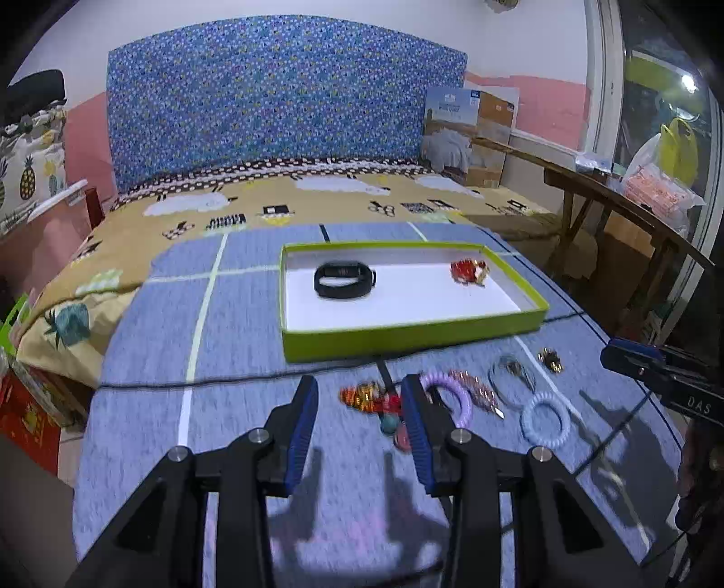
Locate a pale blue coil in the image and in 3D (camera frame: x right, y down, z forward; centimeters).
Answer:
(545, 420), at (15.7, 9.2, 18.1)

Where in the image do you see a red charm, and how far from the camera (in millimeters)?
[369,398], 189 millimeters

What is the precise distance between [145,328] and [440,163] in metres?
1.486

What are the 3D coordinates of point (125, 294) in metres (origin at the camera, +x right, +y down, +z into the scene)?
(-0.426, -0.030, 0.376)

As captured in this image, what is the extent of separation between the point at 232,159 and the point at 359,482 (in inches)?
55.06

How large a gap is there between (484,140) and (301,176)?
29.24 inches

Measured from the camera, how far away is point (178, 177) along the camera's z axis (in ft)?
3.260

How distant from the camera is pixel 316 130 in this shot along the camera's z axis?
3.817 feet

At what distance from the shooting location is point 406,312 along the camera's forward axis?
0.912 ft

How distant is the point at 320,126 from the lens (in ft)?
3.783

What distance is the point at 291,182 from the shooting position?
3.087ft

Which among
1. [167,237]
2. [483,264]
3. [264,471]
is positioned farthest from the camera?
[167,237]

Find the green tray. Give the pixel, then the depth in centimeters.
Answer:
(407, 337), 22.5 centimeters

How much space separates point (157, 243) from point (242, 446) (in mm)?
634

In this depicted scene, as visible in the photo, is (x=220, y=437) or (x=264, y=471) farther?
(x=220, y=437)

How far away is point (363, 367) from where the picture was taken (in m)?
0.220

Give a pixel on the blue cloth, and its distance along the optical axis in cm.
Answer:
[150,343], 20.9 cm

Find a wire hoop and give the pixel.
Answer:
(511, 375)

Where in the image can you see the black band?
[345,281]

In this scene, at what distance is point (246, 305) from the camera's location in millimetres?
268

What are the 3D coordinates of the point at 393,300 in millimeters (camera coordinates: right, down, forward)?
(37, -11, 293)

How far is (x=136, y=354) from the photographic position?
195 mm

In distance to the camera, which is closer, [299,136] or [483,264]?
[483,264]
